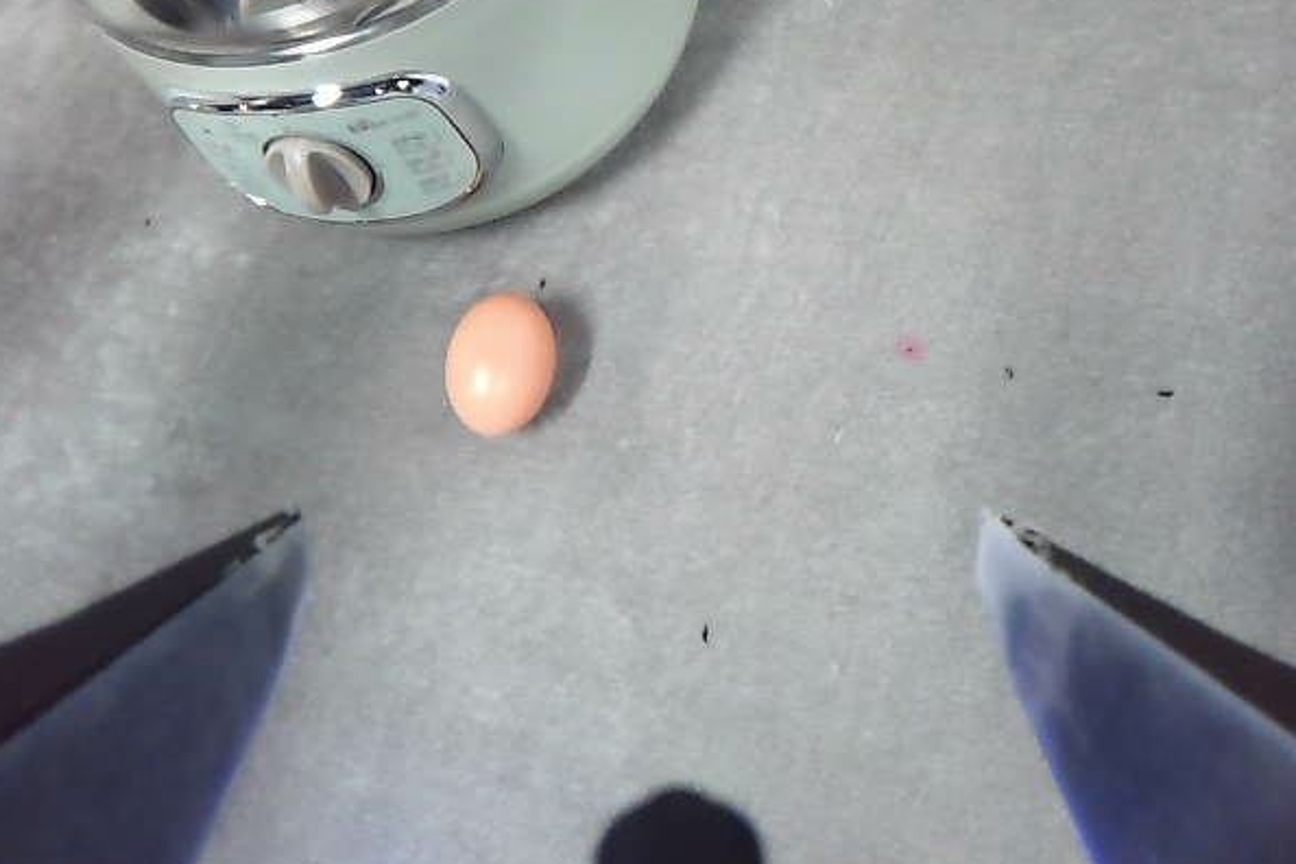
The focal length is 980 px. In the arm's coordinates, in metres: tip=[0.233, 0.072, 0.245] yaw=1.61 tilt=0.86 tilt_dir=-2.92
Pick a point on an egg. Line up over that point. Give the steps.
Egg: at (500, 363)
Going straight down, the gripper lands at: (797, 726)
Gap right in the image ≈ -0.103 m
Gap up in the image ≈ 0.126 m
Image right, in the arm's axes = (cos(yaw), sin(yaw)) = (cos(1.61), sin(1.61)) = (-0.039, 0.999)
Image up, in the arm's axes = (-sin(yaw), cos(yaw)) = (-0.999, -0.039)
Move = gap right × image right + gap up × image up = -0.103 × (-0.039, 0.999) + 0.126 × (-0.999, -0.039) = (-0.122, -0.108) m
New position = tip + move = (0.233, 0.072) + (-0.122, -0.108) = (0.111, -0.036) m
Length of the move = √((-0.122)² + (-0.108)²) = 0.163 m
Lined up to begin with (within 0.02 m)? 0.163 ≥ 0.02, so no
